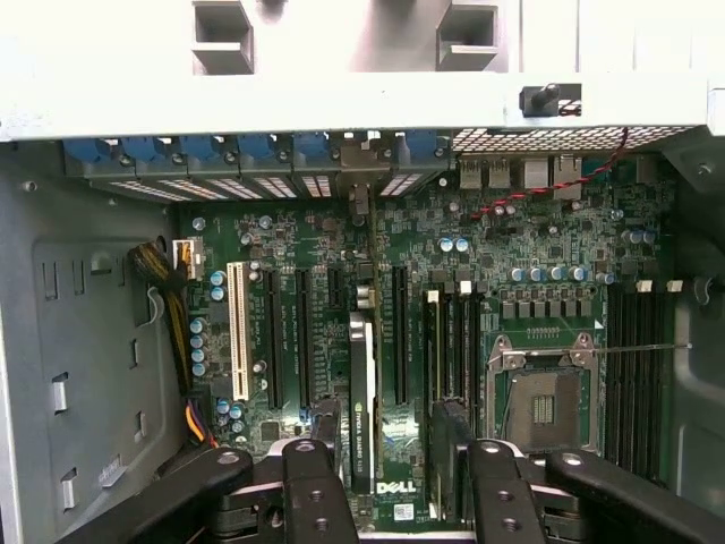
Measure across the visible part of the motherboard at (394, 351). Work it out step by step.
True size: about 27.8 cm
Opposite edges: (192, 369), (619, 333)
Apparent size = sqrt((619 - 192)^2 + (369 - 333)^2) = 429 px
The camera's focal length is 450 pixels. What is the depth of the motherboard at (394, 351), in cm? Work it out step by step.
Depth = focal length * true size / apparent size = 450 * 27.8 / 429 = 29.2 cm
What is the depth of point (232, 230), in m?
0.282
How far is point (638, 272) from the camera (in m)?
0.295
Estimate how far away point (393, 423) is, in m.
0.295
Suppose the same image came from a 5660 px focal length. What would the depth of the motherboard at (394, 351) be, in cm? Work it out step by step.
Depth = focal length * true size / apparent size = 5660 * 27.8 / 429 = 366.8 cm
